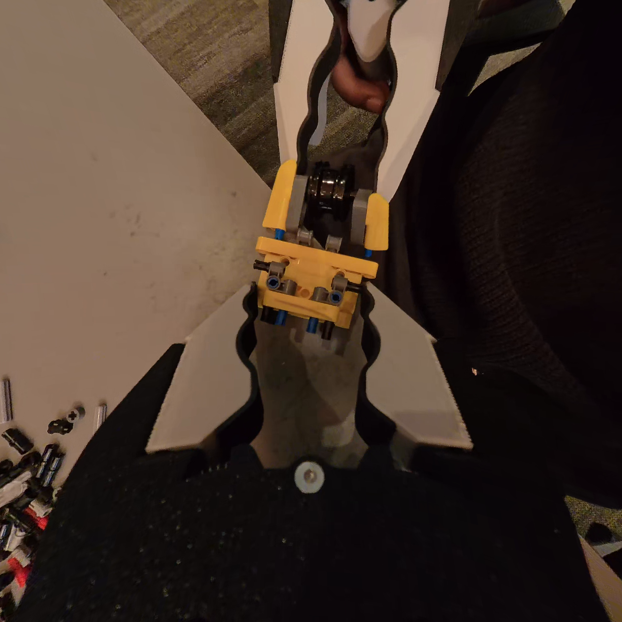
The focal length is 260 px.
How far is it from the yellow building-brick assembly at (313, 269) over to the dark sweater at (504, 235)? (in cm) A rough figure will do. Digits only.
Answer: 14
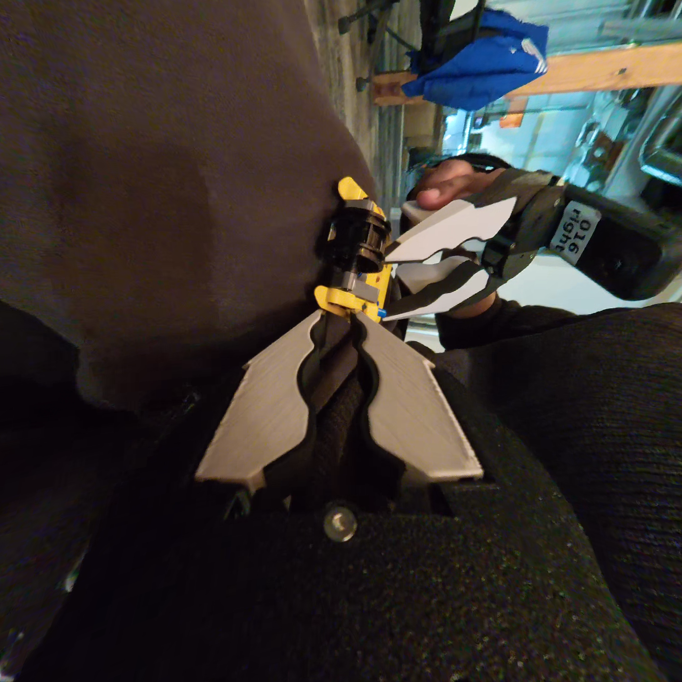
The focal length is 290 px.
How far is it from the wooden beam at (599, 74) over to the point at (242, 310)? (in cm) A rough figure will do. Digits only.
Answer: 289
